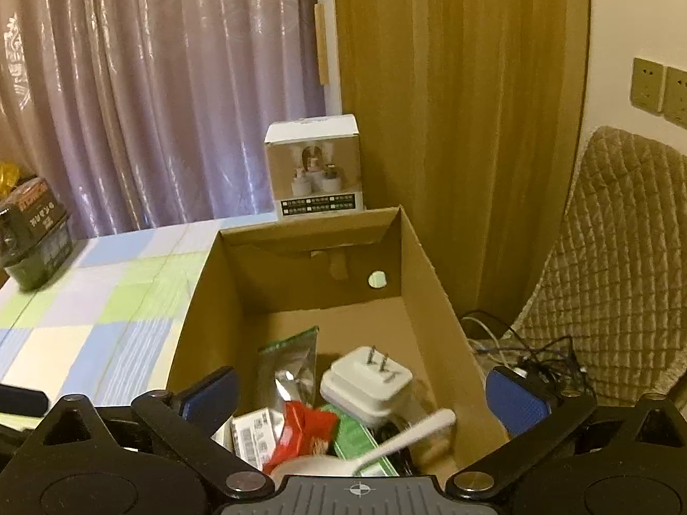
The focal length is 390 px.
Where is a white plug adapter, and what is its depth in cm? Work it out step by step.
Position in the image: (364, 382)
Opposite edges: (333, 362), (398, 405)
Size in the image = √((398 - 333)² + (405 - 362)²) = 78 px
Physical size ≈ 6.3 cm
Depth = focal length · physical size / size in the image = 390 · 6.3 / 78 = 31.5 cm
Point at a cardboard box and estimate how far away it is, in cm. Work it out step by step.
Position in the image: (312, 157)
Opposite edges: (269, 170), (360, 161)
Size in the image = √((360 - 269)² + (170 - 161)²) = 91 px
Physical size ≈ 12.9 cm
Depth = focal length · physical size / size in the image = 390 · 12.9 / 91 = 55.3 cm
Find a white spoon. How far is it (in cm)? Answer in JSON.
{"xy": [318, 464], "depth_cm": 25.3}
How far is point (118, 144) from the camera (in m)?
1.297
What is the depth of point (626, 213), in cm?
53.2
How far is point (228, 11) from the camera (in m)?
1.130
